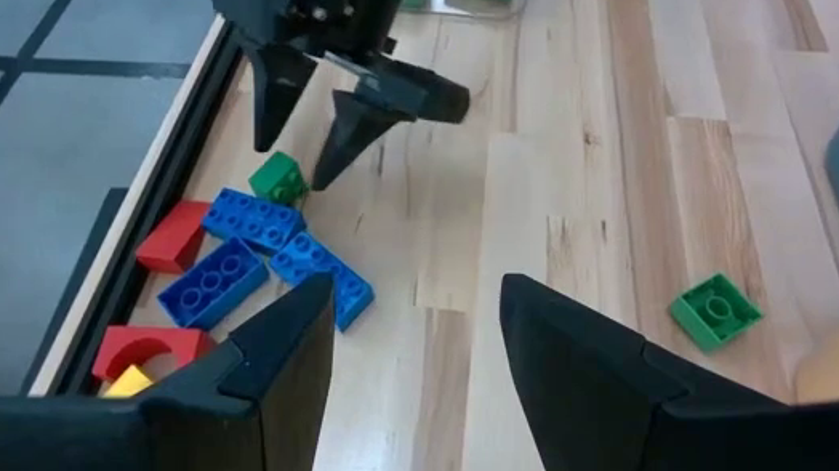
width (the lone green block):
3.9 centimetres.
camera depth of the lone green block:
29.9 centimetres.
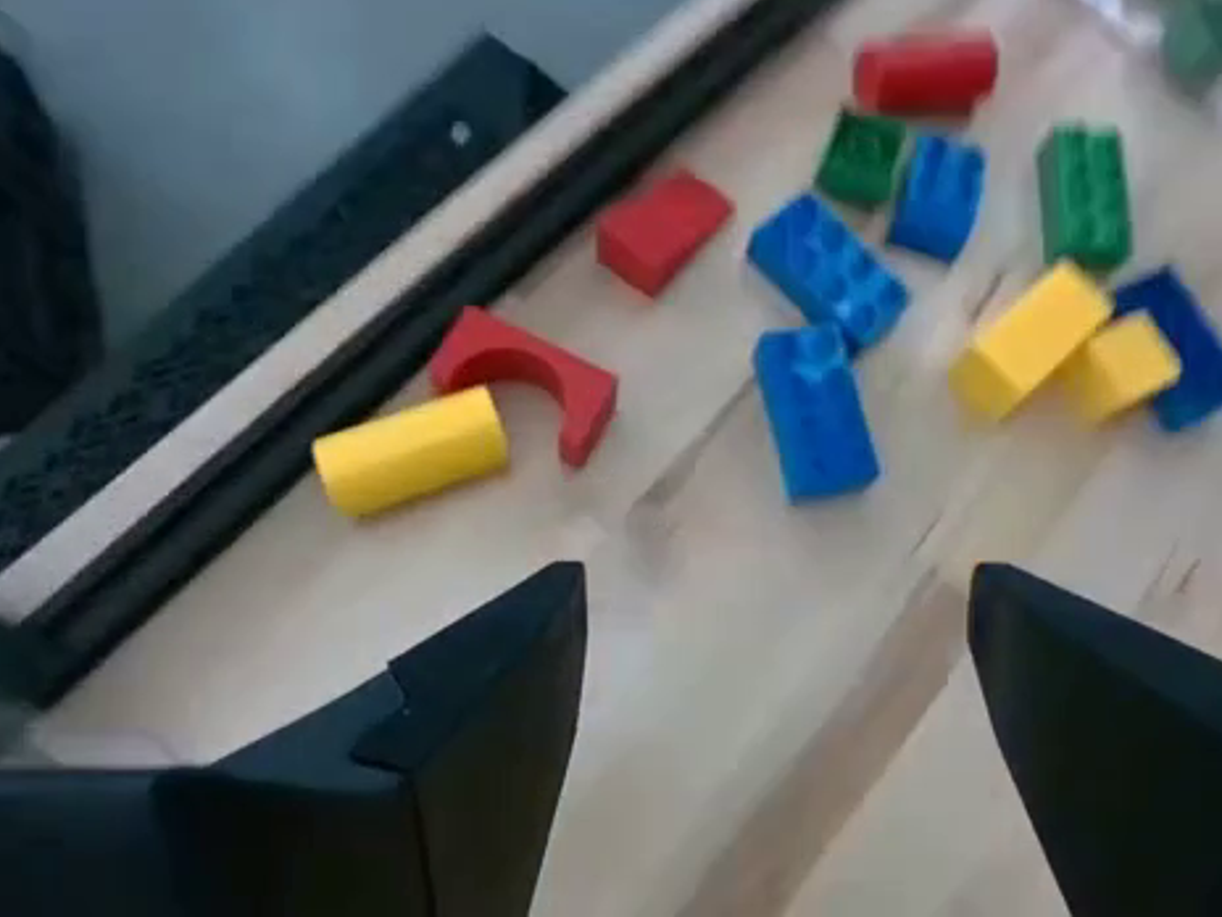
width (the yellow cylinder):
3.0 centimetres.
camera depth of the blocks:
34.1 centimetres.
